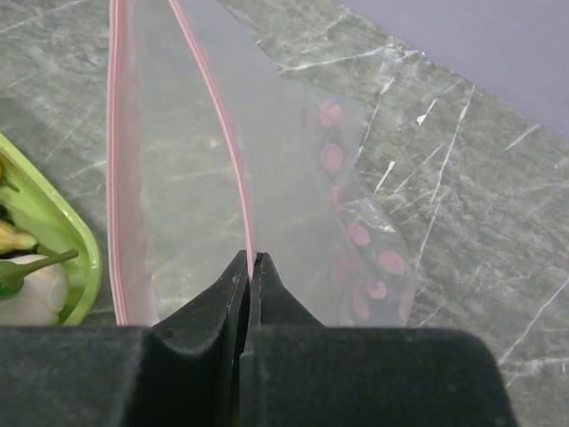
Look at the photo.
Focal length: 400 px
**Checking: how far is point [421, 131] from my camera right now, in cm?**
Roughly 49.1 cm

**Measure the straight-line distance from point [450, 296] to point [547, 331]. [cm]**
Roughly 10.8 cm

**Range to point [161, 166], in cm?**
Roughly 40.1 cm

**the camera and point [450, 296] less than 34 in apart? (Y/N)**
Y

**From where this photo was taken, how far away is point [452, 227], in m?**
Roughly 0.457 m

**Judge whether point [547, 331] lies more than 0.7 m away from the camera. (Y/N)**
N

